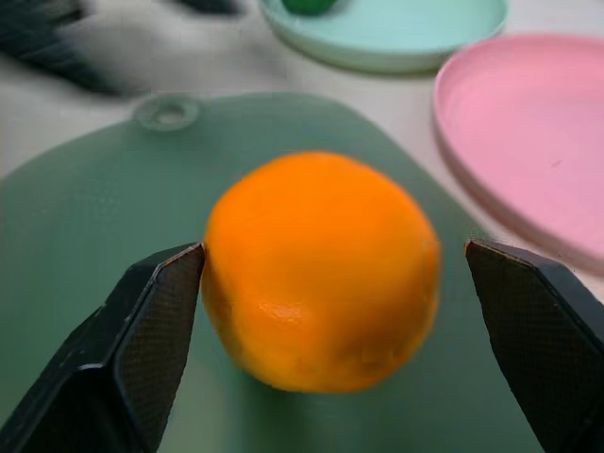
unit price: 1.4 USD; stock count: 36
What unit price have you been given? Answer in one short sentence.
The unit price is 1.4 USD.
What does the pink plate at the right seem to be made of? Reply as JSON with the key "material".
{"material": "plastic"}
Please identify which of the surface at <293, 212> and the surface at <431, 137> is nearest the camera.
the surface at <293, 212>
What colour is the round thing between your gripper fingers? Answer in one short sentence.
It is orange.
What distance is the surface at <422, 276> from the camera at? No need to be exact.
0.09 m
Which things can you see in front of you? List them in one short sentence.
I can see a round orange object, a green mat or board, a pink plate, a pale green plate with something green on it, and my dark gripper fingers.
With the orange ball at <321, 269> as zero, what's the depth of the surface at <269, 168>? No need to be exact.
0.02 m
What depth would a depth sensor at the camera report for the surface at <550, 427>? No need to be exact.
0.07 m
